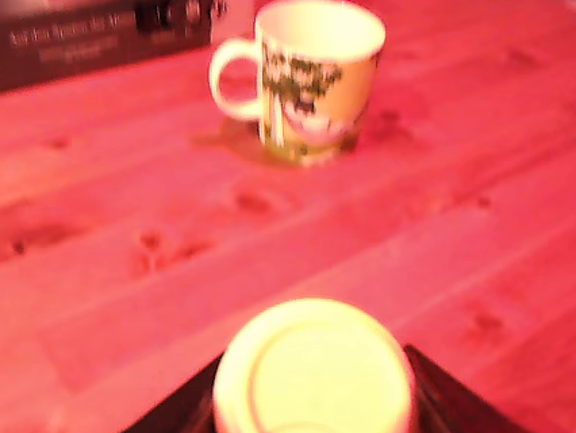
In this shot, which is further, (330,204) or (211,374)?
(330,204)

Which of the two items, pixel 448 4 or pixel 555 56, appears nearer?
pixel 555 56

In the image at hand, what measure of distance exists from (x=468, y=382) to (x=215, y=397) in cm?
21.2

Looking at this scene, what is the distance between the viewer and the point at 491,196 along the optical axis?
39.6cm

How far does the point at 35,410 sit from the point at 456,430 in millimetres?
216

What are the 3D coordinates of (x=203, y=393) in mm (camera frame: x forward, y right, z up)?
(108, -15, -31)

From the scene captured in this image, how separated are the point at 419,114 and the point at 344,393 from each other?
38.4 centimetres

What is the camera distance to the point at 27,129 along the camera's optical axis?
0.402m

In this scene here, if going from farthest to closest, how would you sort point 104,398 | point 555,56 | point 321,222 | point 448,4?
point 448,4 → point 555,56 → point 321,222 → point 104,398

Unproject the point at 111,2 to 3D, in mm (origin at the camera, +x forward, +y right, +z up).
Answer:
(432, -123, 149)

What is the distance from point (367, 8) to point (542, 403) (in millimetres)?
429

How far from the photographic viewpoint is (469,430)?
0.092 meters

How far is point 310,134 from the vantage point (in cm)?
37.9

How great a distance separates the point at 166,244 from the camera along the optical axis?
0.337m

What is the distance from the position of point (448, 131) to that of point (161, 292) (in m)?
0.248

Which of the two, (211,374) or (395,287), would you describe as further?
(395,287)

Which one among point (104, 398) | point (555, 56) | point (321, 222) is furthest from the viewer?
point (555, 56)

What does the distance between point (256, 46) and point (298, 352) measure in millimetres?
270

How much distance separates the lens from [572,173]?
421 mm

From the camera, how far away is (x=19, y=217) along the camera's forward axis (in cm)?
34.1

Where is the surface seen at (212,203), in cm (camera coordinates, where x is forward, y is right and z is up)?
(36.6, -4.5, 0.8)

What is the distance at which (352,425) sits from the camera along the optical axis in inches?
3.96

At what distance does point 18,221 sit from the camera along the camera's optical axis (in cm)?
33.9
